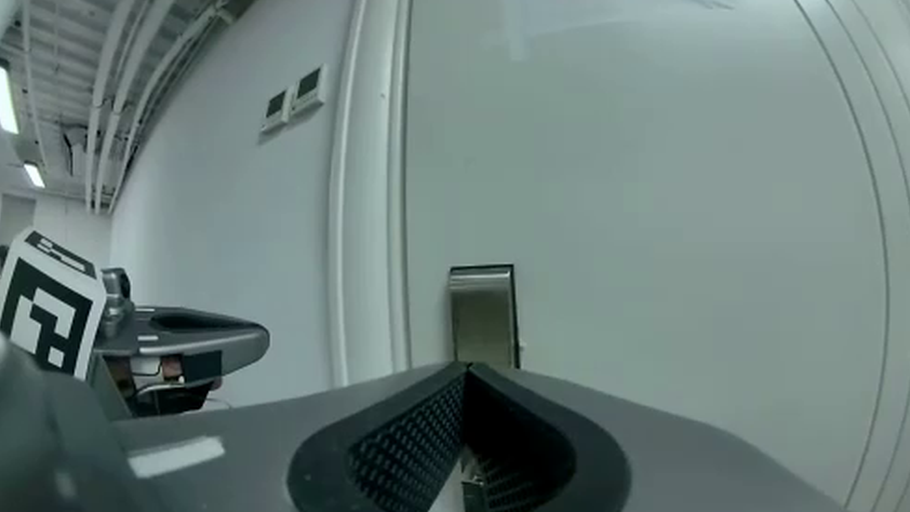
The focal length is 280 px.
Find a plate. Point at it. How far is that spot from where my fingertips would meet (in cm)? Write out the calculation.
Where the fingertips would meet: at (454, 366), depth ≈ 10.7 cm
Plate: at (481, 313), depth ≈ 27.4 cm
Forward = object depth - fingertip depth = 27.4 - 10.7 = 16.7 cm
Right of the fingertips ≈ 1.6 cm
Down from the fingertips ≈ 2.6 cm
Distance = √(forward² + right² + down²) = √(16.7² + 1.6² + 2.6²) = 17.0 cm
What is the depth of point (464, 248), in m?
0.297
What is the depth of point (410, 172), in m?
0.333
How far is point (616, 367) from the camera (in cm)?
22.7
